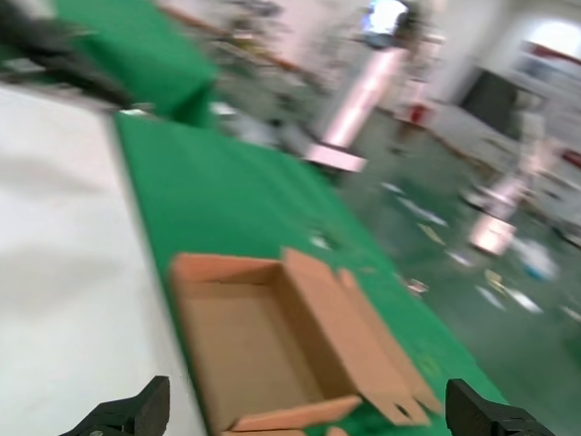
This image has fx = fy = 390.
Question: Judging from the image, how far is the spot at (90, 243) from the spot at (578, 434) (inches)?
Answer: They're about 110.5 inches apart.

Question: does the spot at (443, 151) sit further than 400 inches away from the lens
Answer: No.

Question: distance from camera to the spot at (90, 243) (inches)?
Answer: Close to 20.6 inches.

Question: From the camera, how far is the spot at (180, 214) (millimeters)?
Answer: The camera is 688 millimeters from the spot at (180, 214).

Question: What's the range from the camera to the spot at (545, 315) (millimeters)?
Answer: Maybe 3432 millimeters.

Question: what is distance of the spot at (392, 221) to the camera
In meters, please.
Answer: Approximately 3.534 meters.

